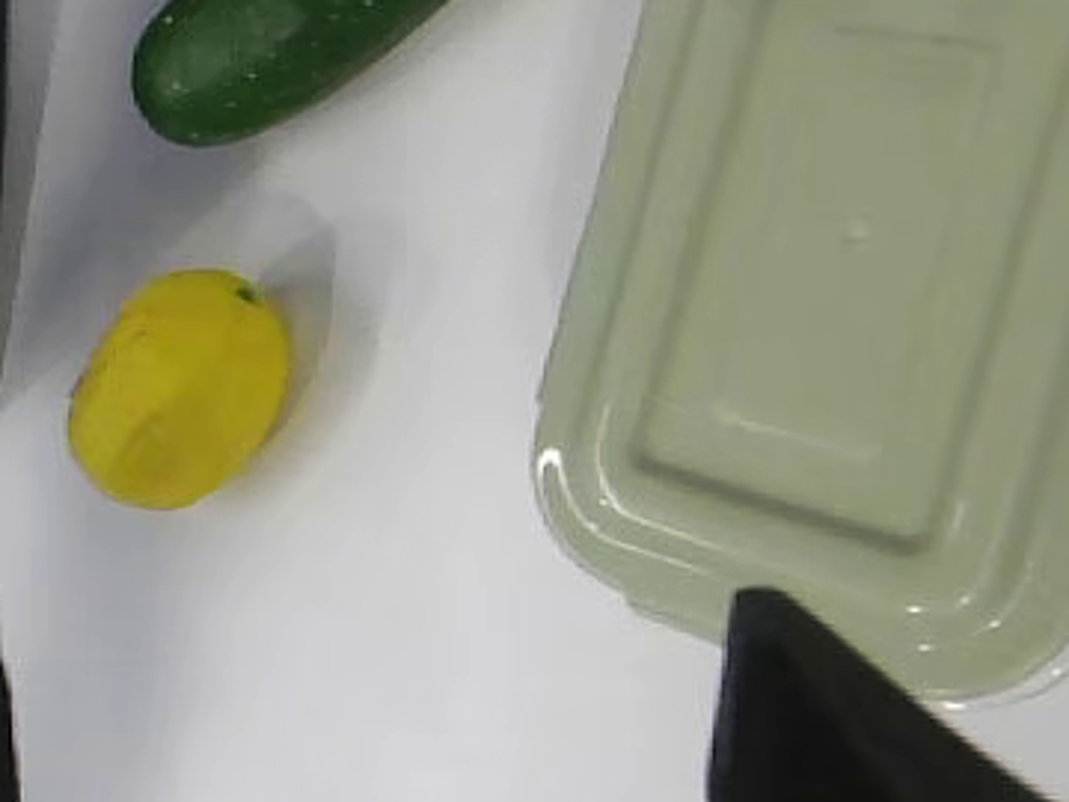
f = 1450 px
A gripper closing on the lemon at x=176, y=399 needs an opening of about 4.8 centimeters.
The lemon at x=176, y=399 appears at a camera distance of 35.7 centimeters.
